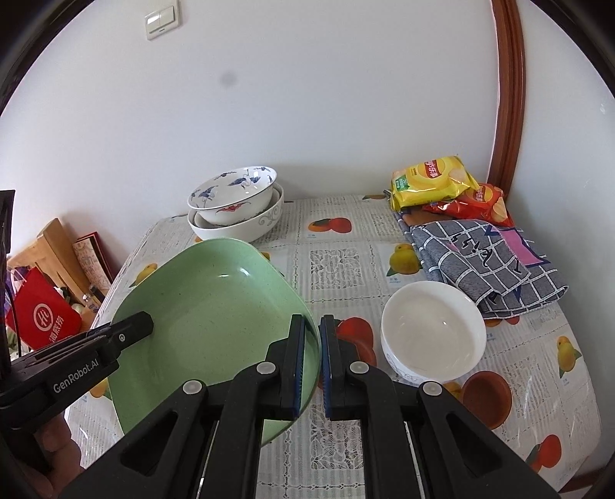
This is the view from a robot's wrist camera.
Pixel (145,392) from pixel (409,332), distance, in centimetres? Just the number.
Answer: 28.4
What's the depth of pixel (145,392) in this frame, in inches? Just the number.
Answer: 4.7
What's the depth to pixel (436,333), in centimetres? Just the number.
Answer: 25.9
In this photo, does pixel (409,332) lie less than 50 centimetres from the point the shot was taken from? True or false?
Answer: true
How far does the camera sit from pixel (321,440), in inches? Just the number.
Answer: 7.5
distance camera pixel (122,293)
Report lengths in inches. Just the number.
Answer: 14.4
